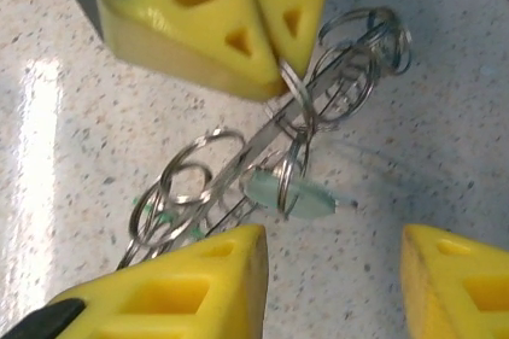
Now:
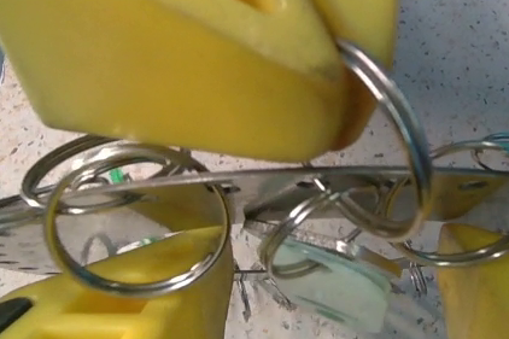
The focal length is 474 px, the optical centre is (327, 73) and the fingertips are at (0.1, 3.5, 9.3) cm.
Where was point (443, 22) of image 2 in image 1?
out of view
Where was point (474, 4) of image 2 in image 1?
out of view
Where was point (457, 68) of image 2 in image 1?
[412, 10]
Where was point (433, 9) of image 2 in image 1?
out of view
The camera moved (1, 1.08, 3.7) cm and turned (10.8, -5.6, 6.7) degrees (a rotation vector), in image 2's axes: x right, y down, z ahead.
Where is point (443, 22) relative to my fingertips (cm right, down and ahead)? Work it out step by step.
Same point in image 1: out of view, so can't triangulate
Estimated depth ≈ 27.5 cm
Right of the camera = (x - centre x) * depth / focal length = (443 - 327) * 27.5 / 474 = 6.7 cm
Down from the camera = (y - centre y) * depth / focal length = (22 - 73) * 27.5 / 474 = -3.0 cm
Offset = (right, down, depth) - fingertips = (6.7, -3.0, 27.5) - (0.1, 3.5, 9.3) = (6.6, -6.5, 18.2) cm
Would the fingertips close on that exact spot? no
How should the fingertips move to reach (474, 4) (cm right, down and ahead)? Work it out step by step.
Same point in image 1: out of view, so can't triangulate
Estimated depth ≈ 28.3 cm
Right of the camera = (x - centre x) * depth / focal length = (474 - 327) * 28.3 / 474 = 8.8 cm
Down from the camera = (y - centre y) * depth / focal length = (4 - 73) * 28.3 / 474 = -4.1 cm
Offset = (right, down, depth) - fingertips = (8.8, -4.1, 28.3) - (0.1, 3.5, 9.3) = (8.7, -7.6, 19.0) cm
Would the fingertips close on that exact spot? no
